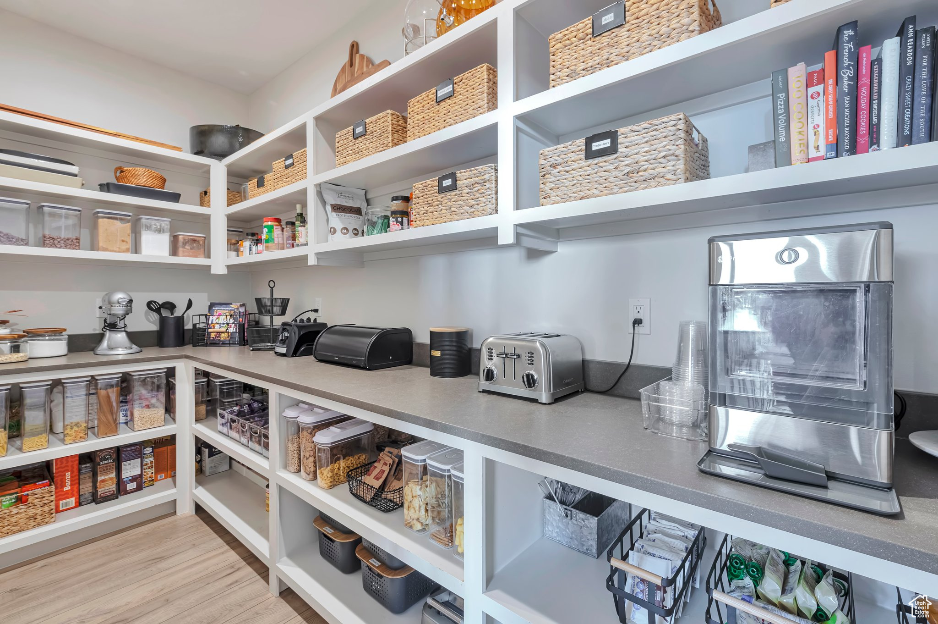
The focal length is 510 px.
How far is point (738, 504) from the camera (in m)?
0.76
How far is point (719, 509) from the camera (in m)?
0.78
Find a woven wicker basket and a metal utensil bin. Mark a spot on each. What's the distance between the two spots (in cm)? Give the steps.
Woven wicker basket: at (629, 163), depth ≈ 111.7 cm
Metal utensil bin: at (585, 522), depth ≈ 119.3 cm
Gap in the image plane ≈ 82.5 cm
Depth gap = 119.3 - 111.7 = 7.6 cm
Total distance = √(gap in the image plane² + depth gap²) = √(82.5² + 7.6²) = 82.8 cm
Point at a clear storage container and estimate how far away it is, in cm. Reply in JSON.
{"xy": [458, 510], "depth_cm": 121.6}
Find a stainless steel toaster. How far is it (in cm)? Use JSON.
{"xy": [531, 365], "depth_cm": 126.4}
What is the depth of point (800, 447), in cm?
82.4
